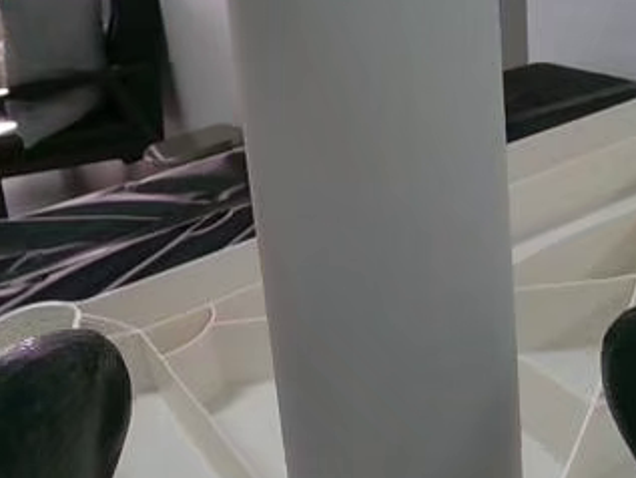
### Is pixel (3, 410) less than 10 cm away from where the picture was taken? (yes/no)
Yes.

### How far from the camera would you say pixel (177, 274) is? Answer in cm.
43.8

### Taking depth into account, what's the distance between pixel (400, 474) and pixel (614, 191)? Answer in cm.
46.6

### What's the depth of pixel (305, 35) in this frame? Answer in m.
0.089

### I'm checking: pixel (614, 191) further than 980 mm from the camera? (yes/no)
No.

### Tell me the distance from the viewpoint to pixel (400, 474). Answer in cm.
9.3

